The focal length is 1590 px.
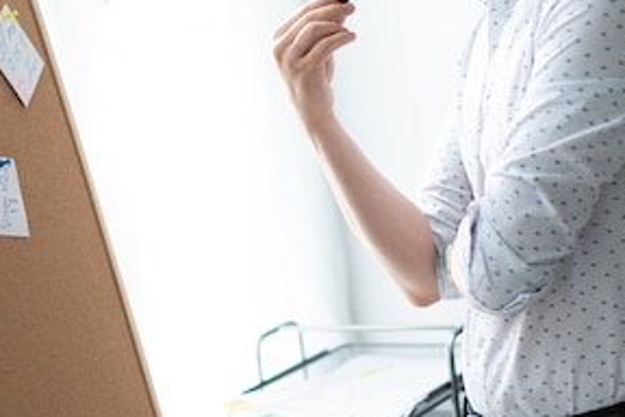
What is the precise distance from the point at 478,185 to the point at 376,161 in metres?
1.00

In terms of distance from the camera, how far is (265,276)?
2.79 meters

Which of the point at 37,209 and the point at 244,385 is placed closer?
the point at 37,209

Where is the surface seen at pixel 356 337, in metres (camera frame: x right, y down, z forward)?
(0.08, 0.24, 3.00)

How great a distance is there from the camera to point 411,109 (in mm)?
2948

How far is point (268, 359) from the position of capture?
2.79 meters

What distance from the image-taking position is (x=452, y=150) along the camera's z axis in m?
2.16

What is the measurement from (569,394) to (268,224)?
3.29 feet

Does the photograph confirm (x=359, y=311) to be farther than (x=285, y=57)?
Yes

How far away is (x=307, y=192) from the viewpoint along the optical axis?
2.90m

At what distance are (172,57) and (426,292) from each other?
29.9 inches

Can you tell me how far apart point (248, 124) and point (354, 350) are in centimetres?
45

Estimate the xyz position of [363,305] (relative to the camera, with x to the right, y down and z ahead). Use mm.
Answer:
(97, 184, 3037)

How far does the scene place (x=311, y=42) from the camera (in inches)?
79.6

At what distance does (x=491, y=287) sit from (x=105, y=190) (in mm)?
832

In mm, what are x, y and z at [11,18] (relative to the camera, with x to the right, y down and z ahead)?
(-371, -235, 1945)

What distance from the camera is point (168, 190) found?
2568mm

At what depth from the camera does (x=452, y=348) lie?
92.9 inches

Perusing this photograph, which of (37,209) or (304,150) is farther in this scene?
(304,150)

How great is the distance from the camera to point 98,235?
6.66 ft

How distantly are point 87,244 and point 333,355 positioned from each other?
0.89 metres
